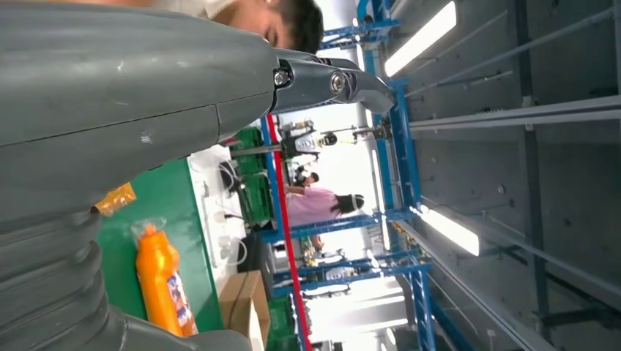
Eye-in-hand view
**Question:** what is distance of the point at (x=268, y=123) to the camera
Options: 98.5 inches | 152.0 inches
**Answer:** 98.5 inches

